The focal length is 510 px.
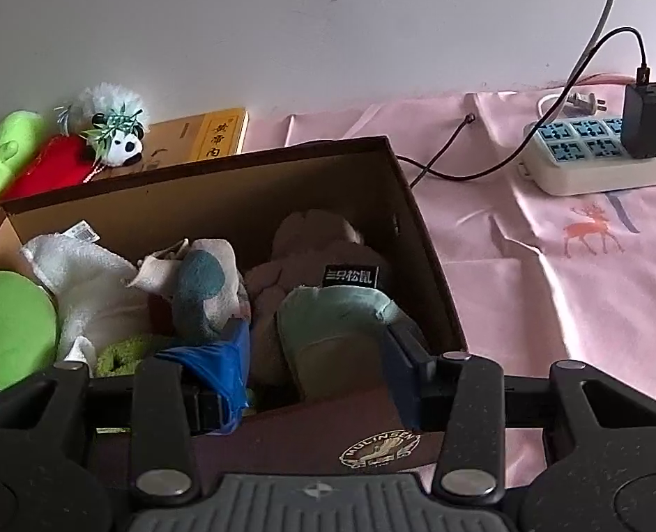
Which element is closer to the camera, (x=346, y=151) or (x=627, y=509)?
(x=627, y=509)

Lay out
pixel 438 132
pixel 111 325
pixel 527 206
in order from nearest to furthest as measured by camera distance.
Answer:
pixel 111 325
pixel 527 206
pixel 438 132

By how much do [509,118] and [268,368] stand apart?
43.2 centimetres

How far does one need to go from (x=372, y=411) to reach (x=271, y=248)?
18.4 cm

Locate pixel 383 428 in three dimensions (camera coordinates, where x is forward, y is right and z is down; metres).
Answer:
(0.241, 0.026, 0.078)

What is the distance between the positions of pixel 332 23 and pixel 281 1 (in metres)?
0.065

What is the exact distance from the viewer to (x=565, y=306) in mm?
356

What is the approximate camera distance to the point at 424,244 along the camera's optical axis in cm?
27.8

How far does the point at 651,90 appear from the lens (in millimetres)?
386

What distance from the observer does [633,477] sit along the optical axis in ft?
0.183

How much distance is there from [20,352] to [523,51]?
620 mm

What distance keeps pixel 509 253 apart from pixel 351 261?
15.0 cm

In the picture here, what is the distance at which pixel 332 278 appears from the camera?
27.0 centimetres

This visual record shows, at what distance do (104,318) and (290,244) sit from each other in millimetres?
139

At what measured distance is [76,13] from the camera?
52.5cm

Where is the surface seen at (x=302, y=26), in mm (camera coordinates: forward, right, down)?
(558, -30, -277)

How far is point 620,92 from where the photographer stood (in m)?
0.571

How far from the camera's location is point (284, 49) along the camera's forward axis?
22.73 inches

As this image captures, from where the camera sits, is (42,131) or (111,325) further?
(42,131)

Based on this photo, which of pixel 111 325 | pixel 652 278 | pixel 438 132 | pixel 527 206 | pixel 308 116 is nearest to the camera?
pixel 111 325

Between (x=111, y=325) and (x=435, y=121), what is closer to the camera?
(x=111, y=325)

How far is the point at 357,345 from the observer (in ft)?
0.859

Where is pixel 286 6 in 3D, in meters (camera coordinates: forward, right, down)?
(0.541, -0.048, -0.295)
